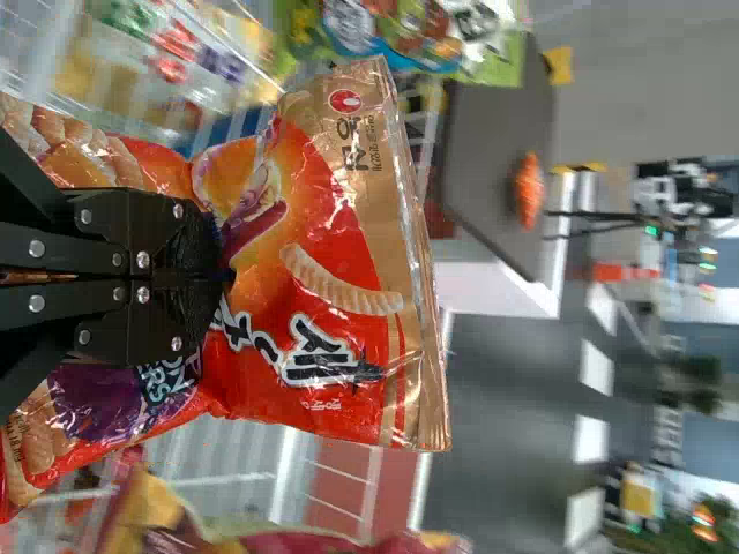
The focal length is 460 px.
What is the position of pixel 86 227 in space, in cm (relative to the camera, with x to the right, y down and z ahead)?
(-7.2, -1.2, 11.3)

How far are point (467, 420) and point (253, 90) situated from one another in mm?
2909

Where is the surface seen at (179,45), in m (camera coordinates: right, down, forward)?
(-0.221, -0.260, 0.510)

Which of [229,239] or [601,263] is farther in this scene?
[601,263]

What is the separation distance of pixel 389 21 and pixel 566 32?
4.715ft

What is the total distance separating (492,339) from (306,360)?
3.309m

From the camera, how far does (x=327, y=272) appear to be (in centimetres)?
16.1

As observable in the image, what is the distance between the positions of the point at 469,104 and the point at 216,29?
0.713m

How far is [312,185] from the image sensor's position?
164 millimetres

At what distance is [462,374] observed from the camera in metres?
3.017

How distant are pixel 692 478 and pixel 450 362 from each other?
19.662 ft

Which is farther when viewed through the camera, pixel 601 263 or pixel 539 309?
pixel 601 263

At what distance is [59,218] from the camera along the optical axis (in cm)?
11.0

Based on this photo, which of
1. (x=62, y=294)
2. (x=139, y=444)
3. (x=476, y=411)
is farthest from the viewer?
(x=476, y=411)

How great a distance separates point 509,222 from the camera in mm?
1315

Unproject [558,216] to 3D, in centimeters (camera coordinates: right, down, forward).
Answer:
(90.4, -28.6, 223.5)

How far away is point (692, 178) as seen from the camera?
6.861m

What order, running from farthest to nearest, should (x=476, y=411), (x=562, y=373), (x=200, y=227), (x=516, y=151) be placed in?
(x=562, y=373), (x=476, y=411), (x=516, y=151), (x=200, y=227)

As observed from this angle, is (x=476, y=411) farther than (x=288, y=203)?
Yes

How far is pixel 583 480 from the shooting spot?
4.989m

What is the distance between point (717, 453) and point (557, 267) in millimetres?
6428

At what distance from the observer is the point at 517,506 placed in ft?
12.184

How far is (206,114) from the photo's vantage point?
51.5 cm
